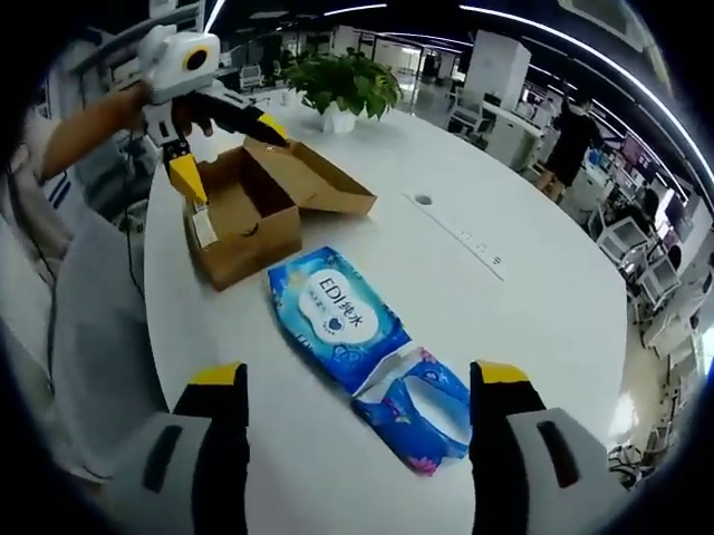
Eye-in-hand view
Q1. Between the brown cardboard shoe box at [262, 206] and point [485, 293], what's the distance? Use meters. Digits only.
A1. 0.445

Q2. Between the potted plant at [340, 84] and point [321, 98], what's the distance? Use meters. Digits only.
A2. 0.082

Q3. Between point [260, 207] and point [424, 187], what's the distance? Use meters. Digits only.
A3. 0.381

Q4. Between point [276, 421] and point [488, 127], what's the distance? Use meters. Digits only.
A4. 3.551

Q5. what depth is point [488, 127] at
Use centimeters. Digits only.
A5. 245.0

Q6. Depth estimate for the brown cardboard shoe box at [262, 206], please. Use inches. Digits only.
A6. 17.1

